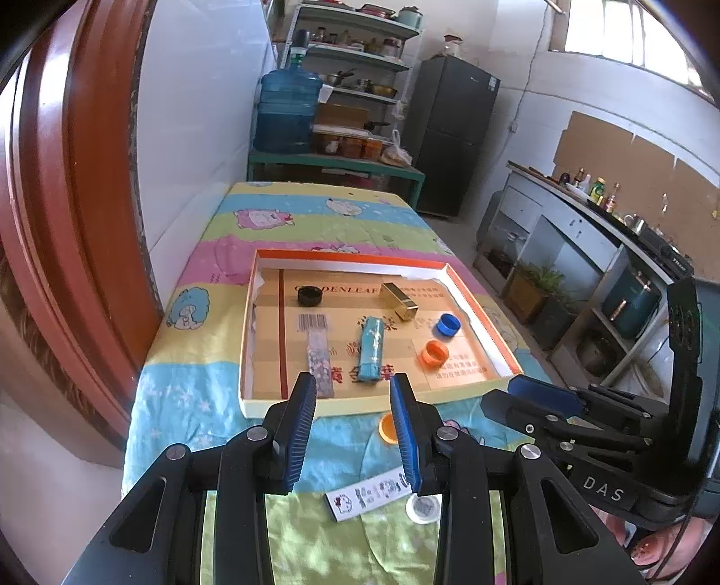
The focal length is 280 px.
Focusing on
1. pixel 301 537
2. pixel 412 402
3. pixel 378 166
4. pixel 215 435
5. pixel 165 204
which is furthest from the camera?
pixel 378 166

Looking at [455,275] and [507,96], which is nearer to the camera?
[455,275]

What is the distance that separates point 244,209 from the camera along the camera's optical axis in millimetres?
527

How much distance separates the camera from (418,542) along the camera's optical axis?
15.4cm

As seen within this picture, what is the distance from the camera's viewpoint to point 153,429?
17.6 cm

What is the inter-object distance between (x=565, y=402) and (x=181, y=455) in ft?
0.667

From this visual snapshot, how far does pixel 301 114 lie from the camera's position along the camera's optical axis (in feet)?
3.143

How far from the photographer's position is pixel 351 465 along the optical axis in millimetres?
201

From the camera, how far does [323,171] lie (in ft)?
5.921

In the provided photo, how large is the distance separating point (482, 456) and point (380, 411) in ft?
0.603

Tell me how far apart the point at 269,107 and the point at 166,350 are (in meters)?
1.110

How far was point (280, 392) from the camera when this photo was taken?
23.9 cm

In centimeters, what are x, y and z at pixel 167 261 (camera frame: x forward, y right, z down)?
(28.8, -23.5, -5.9)

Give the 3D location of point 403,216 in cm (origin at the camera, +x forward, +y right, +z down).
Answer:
(66.7, 12.3, -23.2)

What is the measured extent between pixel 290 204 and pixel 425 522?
61.2cm

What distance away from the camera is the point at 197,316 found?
284 millimetres

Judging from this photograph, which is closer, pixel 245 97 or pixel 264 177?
pixel 245 97
